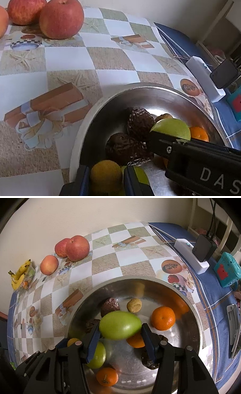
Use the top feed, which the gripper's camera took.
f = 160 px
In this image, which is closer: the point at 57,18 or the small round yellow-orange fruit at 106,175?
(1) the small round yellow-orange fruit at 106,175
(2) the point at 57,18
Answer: 1
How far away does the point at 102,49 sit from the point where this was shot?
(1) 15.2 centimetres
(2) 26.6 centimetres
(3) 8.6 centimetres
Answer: 2
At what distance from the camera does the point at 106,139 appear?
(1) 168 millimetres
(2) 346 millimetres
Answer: 1
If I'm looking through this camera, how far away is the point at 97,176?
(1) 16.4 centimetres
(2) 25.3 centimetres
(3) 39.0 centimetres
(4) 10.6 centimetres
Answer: 4
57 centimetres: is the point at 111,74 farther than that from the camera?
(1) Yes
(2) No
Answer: 2
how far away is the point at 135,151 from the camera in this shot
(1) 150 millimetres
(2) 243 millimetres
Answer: 1
